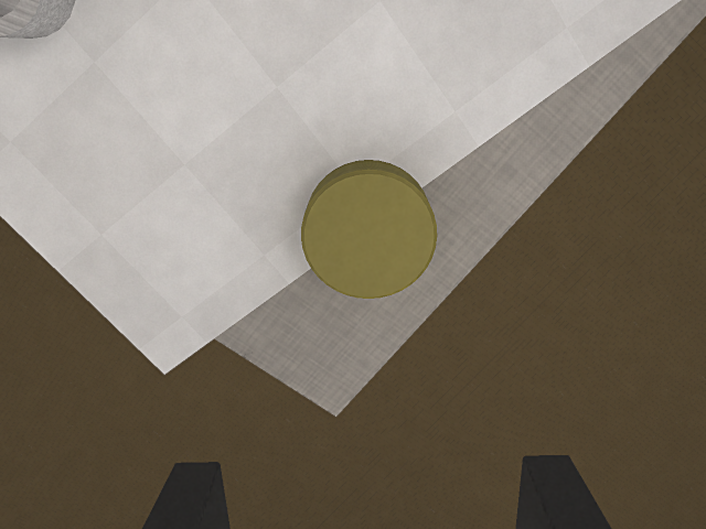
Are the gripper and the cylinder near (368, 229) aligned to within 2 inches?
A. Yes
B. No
A
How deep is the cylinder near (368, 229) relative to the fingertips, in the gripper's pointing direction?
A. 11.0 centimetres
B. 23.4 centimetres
A
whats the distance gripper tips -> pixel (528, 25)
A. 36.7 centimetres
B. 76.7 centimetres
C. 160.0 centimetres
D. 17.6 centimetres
D
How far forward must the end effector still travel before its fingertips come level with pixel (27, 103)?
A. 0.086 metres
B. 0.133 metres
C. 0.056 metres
B
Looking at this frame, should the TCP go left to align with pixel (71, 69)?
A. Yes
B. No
A
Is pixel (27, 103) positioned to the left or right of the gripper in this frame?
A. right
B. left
B
